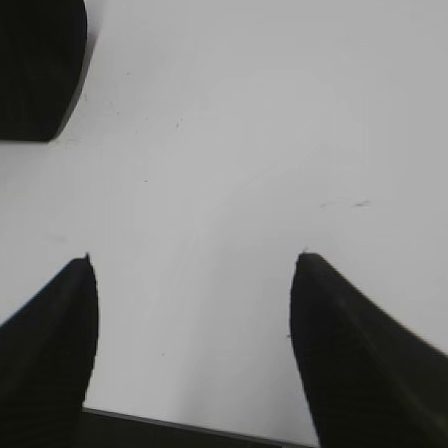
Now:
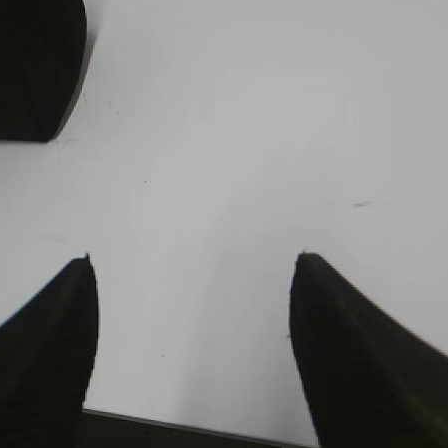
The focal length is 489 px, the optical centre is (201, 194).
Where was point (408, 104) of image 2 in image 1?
[408, 105]
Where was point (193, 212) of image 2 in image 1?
[194, 212]
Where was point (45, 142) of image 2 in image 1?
[46, 142]
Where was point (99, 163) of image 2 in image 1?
[100, 163]
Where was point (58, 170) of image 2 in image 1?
[59, 170]
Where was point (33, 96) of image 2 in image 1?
[34, 96]
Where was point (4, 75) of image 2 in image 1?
[5, 75]
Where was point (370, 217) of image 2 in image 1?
[370, 217]
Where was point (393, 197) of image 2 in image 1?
[393, 197]
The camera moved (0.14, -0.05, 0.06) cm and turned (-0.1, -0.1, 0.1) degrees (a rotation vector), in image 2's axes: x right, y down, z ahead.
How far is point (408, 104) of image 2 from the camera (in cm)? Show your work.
In image 1: (408, 105)
Lens distortion: small
With the camera's turn undone = (408, 105) rotated by (0.1, 0.1, -0.1) degrees = (409, 104)
Disparity in x = 409 - 408 = 1 px, too small to triangulate
Depth ≈ 45.0 cm
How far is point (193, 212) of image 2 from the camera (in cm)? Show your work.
In image 1: (194, 212)
Lens distortion: small
With the camera's turn undone = (194, 212) rotated by (0.1, 0.1, -0.1) degrees = (195, 211)
Disparity in x = 195 - 193 = 2 px, too small to triangulate
Depth ≈ 40.5 cm
